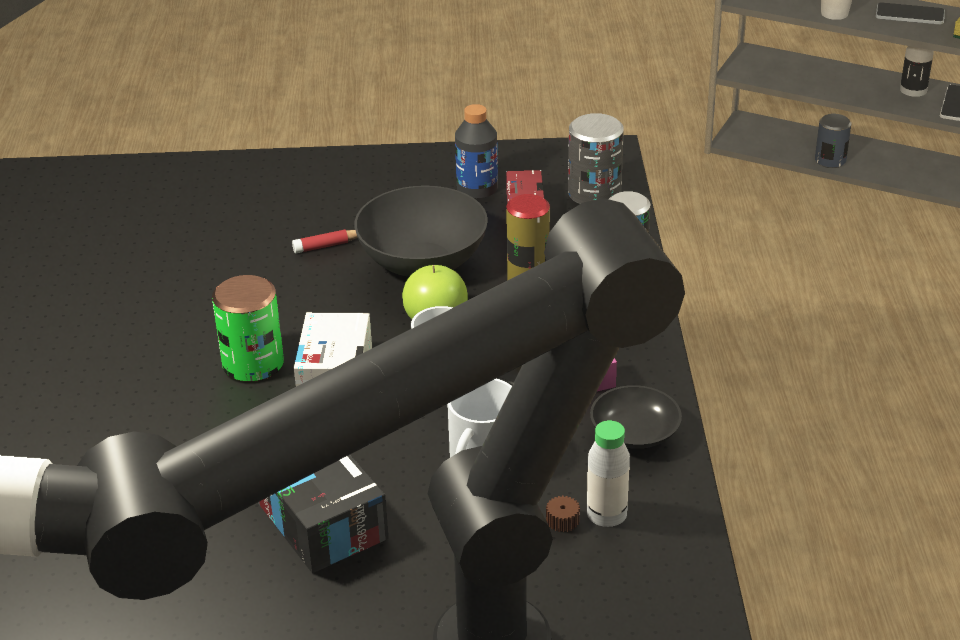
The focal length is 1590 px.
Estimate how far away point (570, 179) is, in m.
2.18
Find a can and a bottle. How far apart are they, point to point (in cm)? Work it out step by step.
Can: pixel (248, 328), depth ≈ 184.1 cm
Bottle: pixel (608, 476), depth ≈ 164.2 cm
Difference in the image plane ≈ 42.9 cm
Depth difference = 184.1 - 164.2 = 19.9 cm
Distance = √(difference in the image plane² + depth difference²) = √(42.9² + 19.9²) = 47.3 cm
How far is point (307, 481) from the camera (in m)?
1.66
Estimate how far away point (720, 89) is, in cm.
411.4
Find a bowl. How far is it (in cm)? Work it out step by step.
Location: (421, 228)
Edges: (359, 239), (486, 219)
Size in pixels = √((486 - 359)² + (239 - 219)²) = 129 px
Actual size ≈ 16.7 cm
Depth = focal length · actual size / size in pixels = 1590 · 16.7 / 129 = 205.8 cm
